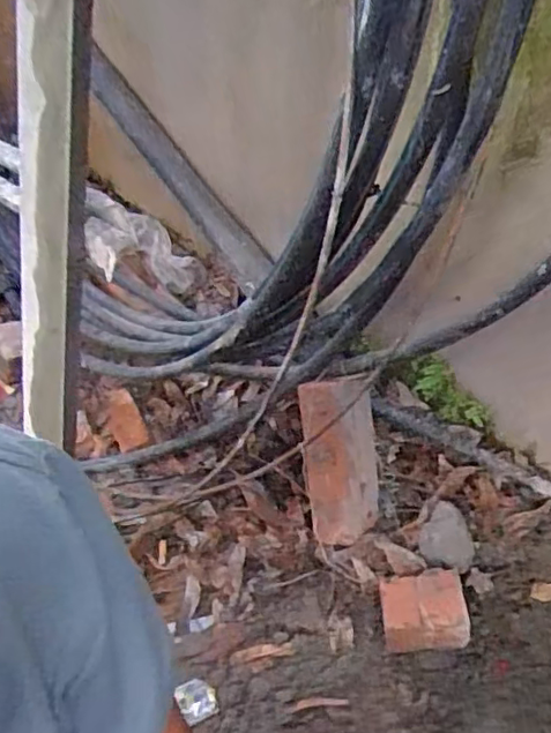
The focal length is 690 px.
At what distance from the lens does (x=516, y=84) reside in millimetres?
666

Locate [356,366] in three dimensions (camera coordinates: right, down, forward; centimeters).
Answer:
(10.0, 0.0, 84.8)

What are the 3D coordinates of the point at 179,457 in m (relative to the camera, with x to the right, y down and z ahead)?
(-0.144, 0.137, 1.029)

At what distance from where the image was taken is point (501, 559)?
2.831 ft

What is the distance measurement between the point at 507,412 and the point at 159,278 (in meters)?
0.67

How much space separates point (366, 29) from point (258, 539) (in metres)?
0.62

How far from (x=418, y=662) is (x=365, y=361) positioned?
36.0cm

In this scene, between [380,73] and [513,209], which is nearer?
[380,73]

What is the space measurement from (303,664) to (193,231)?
805 mm

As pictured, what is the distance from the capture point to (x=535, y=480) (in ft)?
2.98

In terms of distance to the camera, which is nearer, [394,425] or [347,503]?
[347,503]

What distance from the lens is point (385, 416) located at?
991 mm

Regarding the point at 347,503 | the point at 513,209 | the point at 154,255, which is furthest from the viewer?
the point at 154,255

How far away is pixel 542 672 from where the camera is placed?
80.6 centimetres

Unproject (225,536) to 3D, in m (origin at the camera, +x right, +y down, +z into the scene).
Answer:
(-0.068, 0.231, 0.929)

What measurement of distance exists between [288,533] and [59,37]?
0.61 m

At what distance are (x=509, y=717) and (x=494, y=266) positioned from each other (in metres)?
0.53

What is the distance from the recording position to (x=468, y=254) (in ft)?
2.72

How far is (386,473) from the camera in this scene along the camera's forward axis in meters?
0.98

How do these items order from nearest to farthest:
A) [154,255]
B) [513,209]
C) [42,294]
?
[42,294] → [513,209] → [154,255]

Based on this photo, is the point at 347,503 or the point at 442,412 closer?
the point at 347,503

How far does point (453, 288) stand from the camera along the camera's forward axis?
0.87 metres

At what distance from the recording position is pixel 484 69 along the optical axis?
1.614 feet
